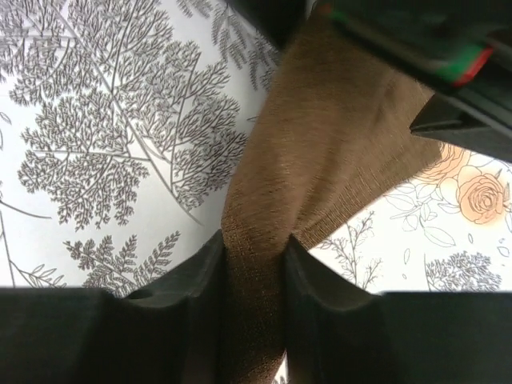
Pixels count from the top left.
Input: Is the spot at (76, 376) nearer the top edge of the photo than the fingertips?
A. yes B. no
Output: B
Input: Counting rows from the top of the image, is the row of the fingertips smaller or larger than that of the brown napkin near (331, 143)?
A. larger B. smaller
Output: A
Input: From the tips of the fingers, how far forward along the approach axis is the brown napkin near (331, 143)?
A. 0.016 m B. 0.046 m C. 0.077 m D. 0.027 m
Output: A
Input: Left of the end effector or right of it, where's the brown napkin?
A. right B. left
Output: A
